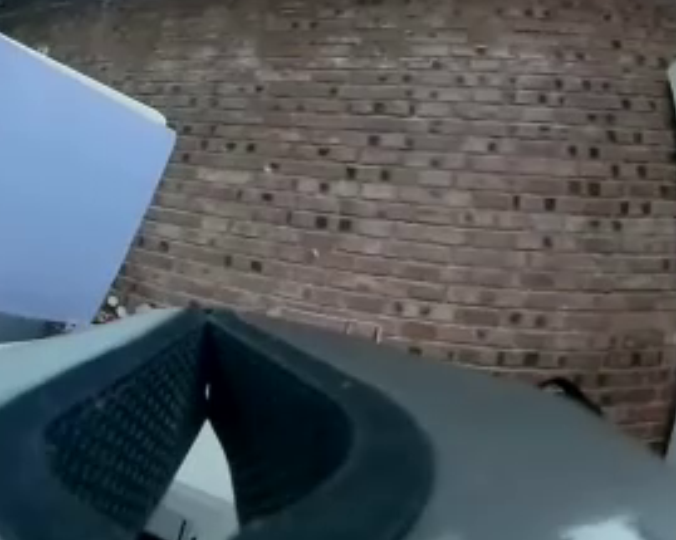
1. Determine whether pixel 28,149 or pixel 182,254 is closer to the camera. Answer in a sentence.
Pixel 28,149 is closer.
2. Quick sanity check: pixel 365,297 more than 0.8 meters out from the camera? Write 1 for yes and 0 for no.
1
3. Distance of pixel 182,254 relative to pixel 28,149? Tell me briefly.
Roughly 1.21 meters in a straight line.
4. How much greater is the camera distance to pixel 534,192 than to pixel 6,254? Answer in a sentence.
I'd say 1.06 meters.
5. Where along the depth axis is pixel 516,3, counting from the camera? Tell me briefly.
Roughly 1.23 meters from the viewpoint.
